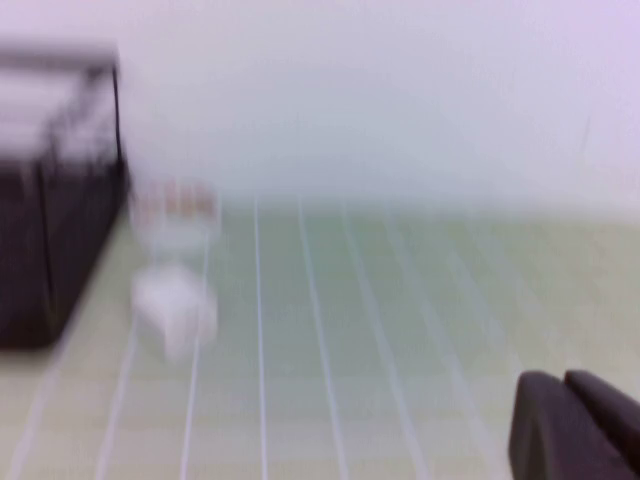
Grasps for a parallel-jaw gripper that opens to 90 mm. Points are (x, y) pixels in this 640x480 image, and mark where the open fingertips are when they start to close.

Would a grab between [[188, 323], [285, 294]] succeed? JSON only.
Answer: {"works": false, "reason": "finger_hits_object"}

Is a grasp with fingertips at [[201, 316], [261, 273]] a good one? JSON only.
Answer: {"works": false, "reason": "finger_hits_object"}

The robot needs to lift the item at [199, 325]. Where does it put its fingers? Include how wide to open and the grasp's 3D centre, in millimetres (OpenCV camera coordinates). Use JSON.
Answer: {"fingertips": [[123, 332], [224, 296]], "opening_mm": 86, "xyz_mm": [-109, 46, 470]}

